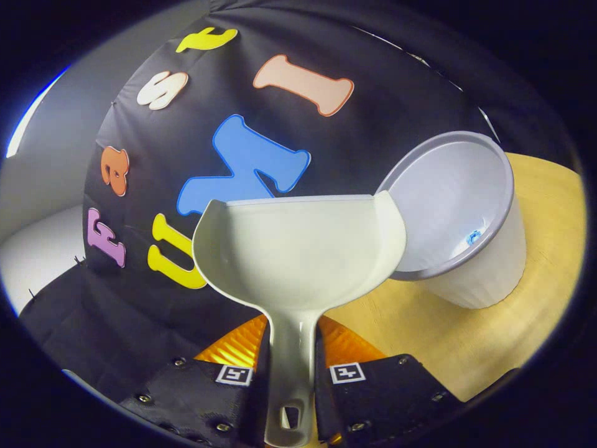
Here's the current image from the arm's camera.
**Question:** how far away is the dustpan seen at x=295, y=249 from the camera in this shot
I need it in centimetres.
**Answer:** 17.5 cm

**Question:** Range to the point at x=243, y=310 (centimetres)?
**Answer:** 64.4 cm

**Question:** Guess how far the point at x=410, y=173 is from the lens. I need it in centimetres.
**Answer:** 29.4 cm

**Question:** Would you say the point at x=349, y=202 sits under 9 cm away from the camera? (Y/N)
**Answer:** N

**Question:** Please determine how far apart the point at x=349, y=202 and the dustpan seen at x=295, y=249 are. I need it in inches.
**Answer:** 2.9 in

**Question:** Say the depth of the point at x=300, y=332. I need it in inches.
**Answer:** 4.6 in

